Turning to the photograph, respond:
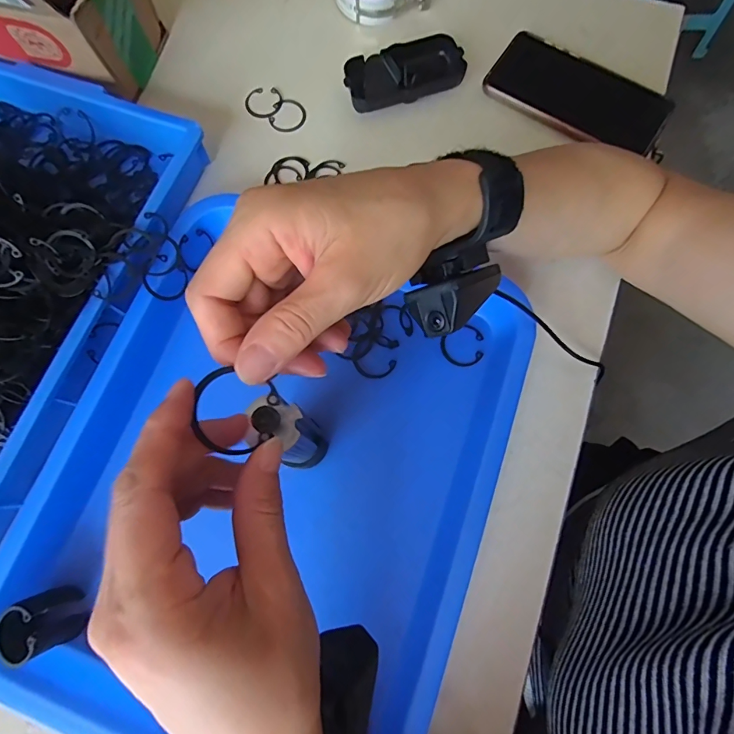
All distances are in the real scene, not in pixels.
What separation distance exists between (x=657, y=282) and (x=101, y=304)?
40.5 centimetres

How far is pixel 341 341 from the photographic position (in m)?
0.205

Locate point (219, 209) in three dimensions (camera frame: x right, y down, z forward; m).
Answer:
(-0.124, -0.132, 0.357)

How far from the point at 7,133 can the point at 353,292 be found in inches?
18.19

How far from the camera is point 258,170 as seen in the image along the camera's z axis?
0.401 metres

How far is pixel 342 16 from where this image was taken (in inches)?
17.79

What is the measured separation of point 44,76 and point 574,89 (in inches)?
19.67

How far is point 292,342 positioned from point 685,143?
168.8cm

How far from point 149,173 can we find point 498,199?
0.346m

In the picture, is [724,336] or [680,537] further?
[724,336]

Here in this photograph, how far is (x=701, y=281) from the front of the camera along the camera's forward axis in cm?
26.6

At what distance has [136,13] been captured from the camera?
401 mm

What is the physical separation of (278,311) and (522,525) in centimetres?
25.6

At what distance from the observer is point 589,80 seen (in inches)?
16.24

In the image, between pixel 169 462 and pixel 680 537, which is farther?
pixel 680 537

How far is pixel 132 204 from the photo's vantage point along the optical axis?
38.5 centimetres

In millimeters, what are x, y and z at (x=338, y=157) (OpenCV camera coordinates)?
(-27, -199, 404)

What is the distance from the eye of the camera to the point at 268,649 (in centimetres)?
14.3

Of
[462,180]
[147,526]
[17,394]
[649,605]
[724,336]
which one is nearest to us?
[147,526]

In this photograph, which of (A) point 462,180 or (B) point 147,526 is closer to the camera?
(B) point 147,526

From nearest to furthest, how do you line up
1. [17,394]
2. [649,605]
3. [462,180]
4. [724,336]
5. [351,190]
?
[351,190]
[462,180]
[649,605]
[724,336]
[17,394]

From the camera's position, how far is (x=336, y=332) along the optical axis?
0.207m

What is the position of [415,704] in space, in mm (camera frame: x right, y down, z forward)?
(31, 214, 270)
